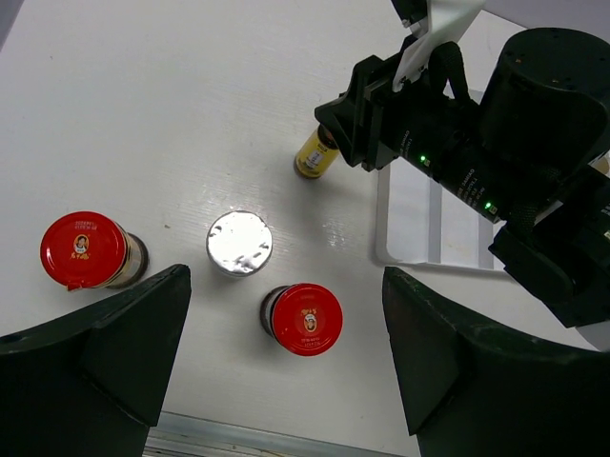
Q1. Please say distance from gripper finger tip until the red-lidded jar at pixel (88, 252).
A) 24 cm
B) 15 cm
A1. A) 24 cm

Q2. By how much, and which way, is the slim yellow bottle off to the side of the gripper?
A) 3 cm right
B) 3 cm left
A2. A) 3 cm right

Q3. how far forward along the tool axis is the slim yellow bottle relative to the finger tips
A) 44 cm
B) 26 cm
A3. B) 26 cm

